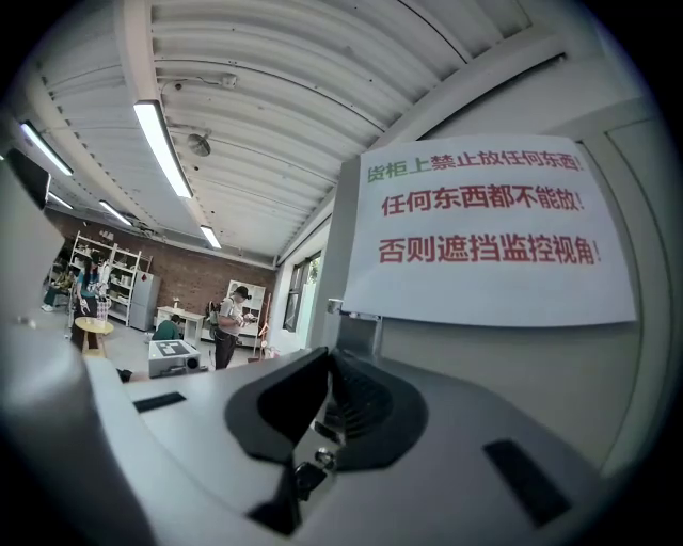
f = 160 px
(1) What depth does the camera see the thin metal handle located at [359, 325] at?
Solution: approx. 0.114 m
(2) What is the true 3D distance from the thin metal handle located at [359, 325] to the spot at pixel [379, 130]?
Solution: approx. 1.401 m
(3) Estimate the camera's range to the spot at pixel [226, 290].
Solution: approx. 3.985 m
(4) Camera distance of the spot at pixel [421, 307]?
Solution: approx. 0.101 m
(5) Please estimate how far the spot at pixel [226, 290] lies from the spot at pixel [393, 371].
Solution: approx. 5.002 m
